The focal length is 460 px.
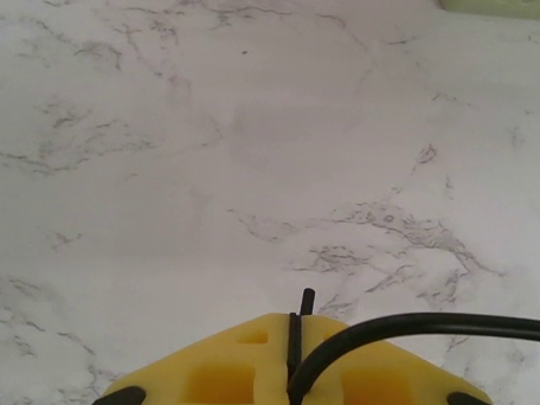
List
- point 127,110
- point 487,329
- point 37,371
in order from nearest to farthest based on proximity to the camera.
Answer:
point 487,329
point 37,371
point 127,110

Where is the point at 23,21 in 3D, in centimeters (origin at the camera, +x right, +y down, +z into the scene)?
(-13.2, -9.7, 25.1)

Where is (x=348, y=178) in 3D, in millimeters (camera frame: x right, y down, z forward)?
(43, -13, 251)

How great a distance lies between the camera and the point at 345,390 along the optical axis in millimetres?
71

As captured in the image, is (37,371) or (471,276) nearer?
(37,371)

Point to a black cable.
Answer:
(507, 327)

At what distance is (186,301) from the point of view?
231 millimetres

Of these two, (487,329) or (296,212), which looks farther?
(296,212)

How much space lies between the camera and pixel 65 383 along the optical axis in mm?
219

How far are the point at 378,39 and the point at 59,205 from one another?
0.652ft

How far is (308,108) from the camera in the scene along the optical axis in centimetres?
25.7

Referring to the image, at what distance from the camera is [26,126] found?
0.789 feet

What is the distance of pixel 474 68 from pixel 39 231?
0.259 m

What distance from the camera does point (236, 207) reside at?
242mm

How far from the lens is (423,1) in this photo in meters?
0.278

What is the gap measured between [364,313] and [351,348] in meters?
0.177

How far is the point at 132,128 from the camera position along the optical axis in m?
0.245

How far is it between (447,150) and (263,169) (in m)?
0.106
